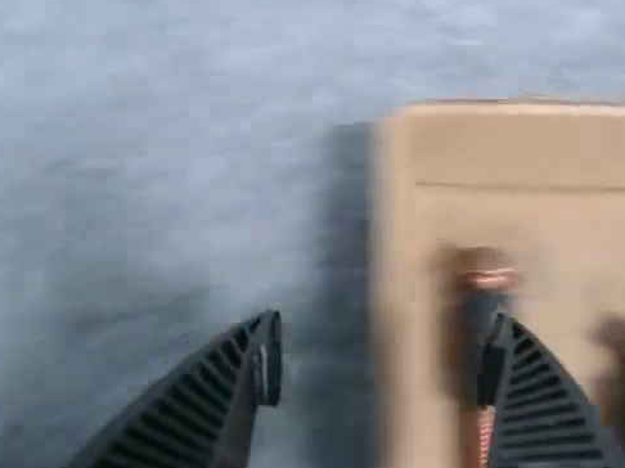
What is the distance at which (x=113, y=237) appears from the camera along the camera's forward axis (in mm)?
209

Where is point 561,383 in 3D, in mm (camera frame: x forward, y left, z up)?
(101, -43, -26)

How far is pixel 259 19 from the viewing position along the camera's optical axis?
0.822 feet

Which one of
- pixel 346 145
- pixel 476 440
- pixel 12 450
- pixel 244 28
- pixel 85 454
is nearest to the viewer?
pixel 85 454

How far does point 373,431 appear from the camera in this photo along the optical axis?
17.2 cm

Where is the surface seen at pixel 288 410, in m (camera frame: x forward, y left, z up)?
(0.177, 0.007, -0.053)

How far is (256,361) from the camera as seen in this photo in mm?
114

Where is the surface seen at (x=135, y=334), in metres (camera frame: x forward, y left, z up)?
(0.192, 0.058, -0.033)

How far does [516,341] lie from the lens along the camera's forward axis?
0.379 feet

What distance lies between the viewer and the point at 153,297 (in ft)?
0.647

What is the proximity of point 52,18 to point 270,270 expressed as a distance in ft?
0.536

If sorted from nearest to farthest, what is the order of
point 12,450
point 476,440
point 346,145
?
point 476,440
point 12,450
point 346,145

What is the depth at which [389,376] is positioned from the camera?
0.459 ft

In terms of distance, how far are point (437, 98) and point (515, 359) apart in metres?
0.137

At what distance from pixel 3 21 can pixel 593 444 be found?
0.284 metres

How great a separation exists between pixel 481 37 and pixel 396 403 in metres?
0.163

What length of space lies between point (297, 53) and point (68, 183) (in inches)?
4.10

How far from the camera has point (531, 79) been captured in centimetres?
22.3

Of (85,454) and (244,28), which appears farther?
(244,28)

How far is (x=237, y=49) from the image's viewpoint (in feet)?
0.801

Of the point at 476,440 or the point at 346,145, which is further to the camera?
the point at 346,145

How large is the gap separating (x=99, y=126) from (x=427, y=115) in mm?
134

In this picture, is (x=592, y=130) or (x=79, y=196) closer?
(x=592, y=130)
